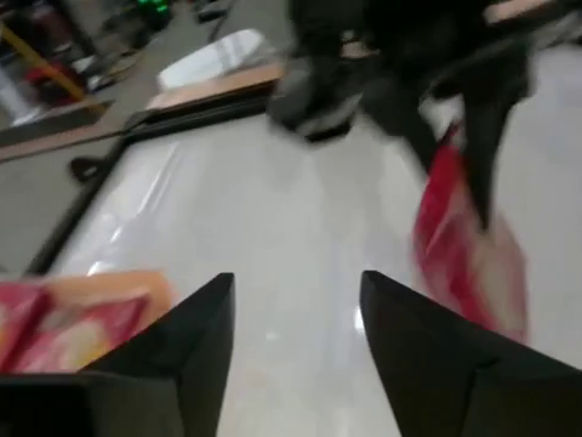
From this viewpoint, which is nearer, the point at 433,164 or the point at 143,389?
the point at 143,389

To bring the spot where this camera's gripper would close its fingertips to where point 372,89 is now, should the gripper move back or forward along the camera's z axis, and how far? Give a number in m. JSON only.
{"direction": "forward", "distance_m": 0.090}

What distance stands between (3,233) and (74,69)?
2.11m

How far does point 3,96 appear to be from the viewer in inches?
145.32

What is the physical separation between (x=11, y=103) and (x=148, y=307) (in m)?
4.52

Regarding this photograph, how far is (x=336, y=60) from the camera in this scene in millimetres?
206

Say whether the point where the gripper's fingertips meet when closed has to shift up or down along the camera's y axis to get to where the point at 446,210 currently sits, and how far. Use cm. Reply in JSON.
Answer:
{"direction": "up", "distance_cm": 2.4}

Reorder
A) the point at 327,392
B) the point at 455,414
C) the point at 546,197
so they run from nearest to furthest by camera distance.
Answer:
the point at 455,414 < the point at 327,392 < the point at 546,197

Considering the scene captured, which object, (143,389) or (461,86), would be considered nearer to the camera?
(143,389)

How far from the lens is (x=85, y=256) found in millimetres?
491

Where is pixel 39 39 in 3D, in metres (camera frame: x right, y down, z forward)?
(-2.591, -1.840, 3.870)

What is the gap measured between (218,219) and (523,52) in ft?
1.15

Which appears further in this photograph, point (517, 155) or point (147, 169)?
point (147, 169)

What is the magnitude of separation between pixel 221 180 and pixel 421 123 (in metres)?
0.36

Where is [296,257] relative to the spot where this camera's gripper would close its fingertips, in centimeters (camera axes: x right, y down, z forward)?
(0.1, 1.8, 27.3)

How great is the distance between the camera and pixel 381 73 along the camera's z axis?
19.6 centimetres

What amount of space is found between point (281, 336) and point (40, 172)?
10.633 ft

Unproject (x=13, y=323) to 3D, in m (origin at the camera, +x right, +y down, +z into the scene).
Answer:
(-0.246, 0.093, 0.330)

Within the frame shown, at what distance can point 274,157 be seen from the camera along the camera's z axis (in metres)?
0.52

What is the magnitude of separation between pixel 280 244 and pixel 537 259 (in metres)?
0.22

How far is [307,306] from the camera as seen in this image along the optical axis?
34.0 centimetres

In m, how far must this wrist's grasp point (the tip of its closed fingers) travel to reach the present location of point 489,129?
0.13

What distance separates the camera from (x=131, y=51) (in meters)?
4.39

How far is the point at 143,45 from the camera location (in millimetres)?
4528

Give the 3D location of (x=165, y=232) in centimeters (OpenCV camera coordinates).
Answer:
(-15.5, 1.7, 47.5)

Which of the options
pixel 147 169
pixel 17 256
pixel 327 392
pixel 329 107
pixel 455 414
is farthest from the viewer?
pixel 17 256

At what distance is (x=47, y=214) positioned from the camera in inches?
94.67
